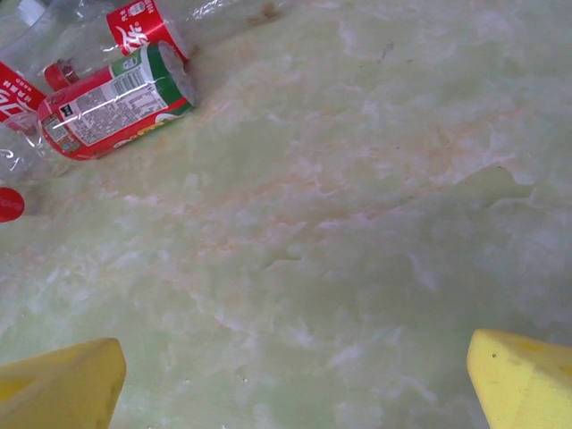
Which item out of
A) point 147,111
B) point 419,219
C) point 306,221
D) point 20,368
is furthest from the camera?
point 147,111

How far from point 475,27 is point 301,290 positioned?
0.252 meters

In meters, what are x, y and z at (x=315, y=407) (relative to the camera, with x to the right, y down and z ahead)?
(0.016, 0.119, 0.213)

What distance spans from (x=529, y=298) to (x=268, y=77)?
10.30 inches

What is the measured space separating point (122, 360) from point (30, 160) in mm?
297

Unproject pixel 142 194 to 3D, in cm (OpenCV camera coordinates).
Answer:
(-12.8, -1.8, 30.3)

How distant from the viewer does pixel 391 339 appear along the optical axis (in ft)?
0.708

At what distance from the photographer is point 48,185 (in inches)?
13.23

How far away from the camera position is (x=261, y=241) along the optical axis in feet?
0.854

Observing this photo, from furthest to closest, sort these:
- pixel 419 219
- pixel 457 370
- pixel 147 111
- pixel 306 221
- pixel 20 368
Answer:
pixel 147 111
pixel 306 221
pixel 419 219
pixel 457 370
pixel 20 368

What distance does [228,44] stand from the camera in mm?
342

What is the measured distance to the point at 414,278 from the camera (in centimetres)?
22.5

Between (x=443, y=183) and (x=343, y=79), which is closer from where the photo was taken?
(x=443, y=183)

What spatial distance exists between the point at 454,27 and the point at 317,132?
0.470 ft

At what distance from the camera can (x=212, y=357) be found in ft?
0.786

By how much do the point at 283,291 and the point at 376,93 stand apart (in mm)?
173

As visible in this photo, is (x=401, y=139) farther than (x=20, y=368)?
Yes

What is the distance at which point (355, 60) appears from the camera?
0.297m

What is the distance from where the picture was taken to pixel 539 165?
229 millimetres

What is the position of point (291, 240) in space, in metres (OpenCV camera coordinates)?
(0.002, 0.019, 0.254)

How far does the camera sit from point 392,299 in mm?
223

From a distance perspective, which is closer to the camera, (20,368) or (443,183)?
(20,368)

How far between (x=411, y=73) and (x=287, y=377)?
246mm
